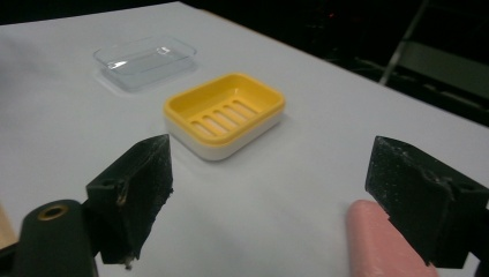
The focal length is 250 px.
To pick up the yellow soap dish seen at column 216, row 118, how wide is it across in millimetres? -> About 136 mm.
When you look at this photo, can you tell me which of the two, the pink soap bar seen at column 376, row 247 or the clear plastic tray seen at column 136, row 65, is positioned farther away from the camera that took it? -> The clear plastic tray.
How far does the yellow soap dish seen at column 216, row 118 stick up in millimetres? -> About 38 mm.
